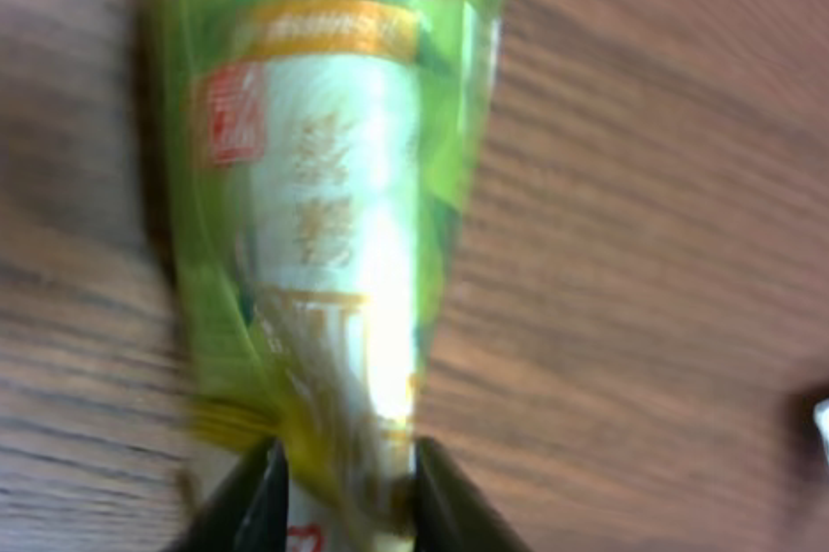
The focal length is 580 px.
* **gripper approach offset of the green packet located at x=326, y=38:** 1.9 centimetres
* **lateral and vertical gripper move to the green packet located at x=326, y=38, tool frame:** left by 0.2 centimetres / up by 6.5 centimetres
